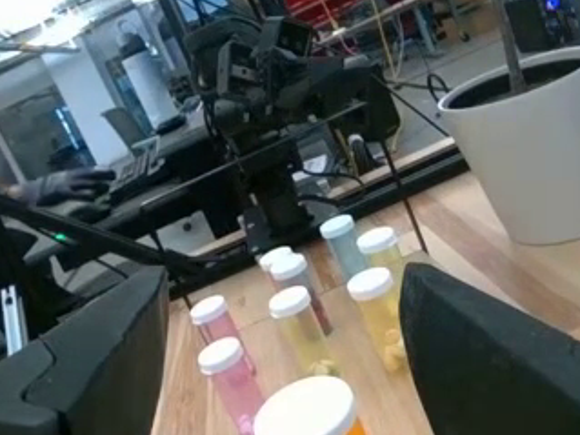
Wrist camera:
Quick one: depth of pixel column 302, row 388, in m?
0.264 metres

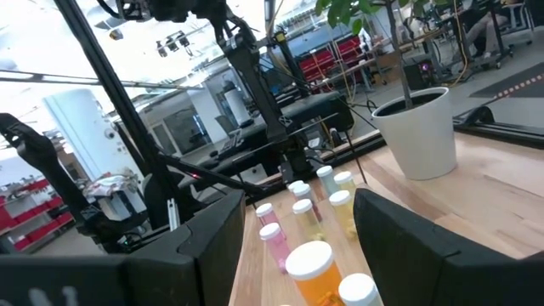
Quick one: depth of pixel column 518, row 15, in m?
3.899 metres

